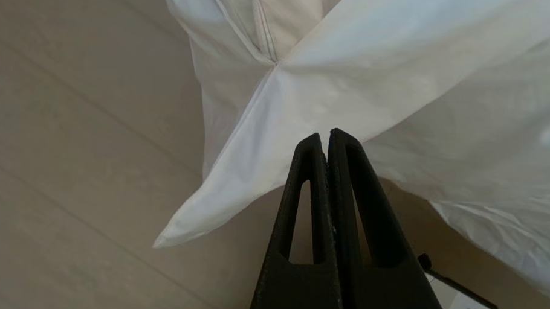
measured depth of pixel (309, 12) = 240 mm
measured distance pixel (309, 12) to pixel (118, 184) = 645 mm
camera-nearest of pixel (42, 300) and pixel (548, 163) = pixel (548, 163)
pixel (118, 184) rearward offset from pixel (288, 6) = 543 mm
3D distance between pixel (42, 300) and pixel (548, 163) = 894 mm
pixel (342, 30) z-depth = 240 mm
